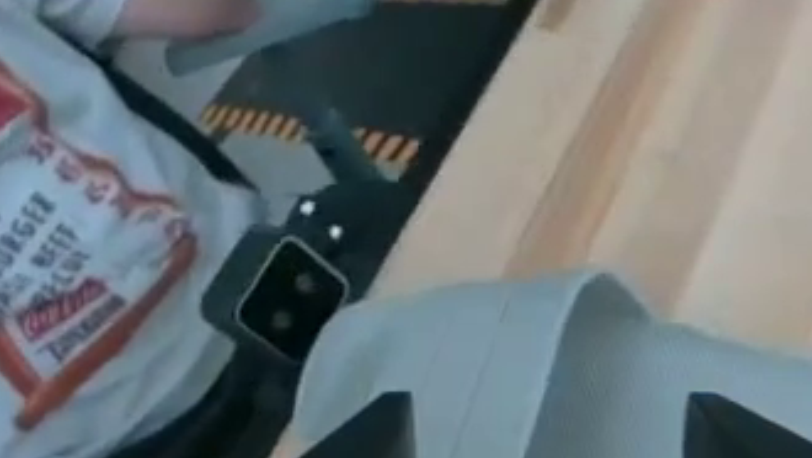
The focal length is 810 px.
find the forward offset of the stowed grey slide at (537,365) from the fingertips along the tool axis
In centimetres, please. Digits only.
9.7
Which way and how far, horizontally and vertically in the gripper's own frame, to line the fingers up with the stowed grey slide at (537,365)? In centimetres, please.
right 0.2, down 3.9
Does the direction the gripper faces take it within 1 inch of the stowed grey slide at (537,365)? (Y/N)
N
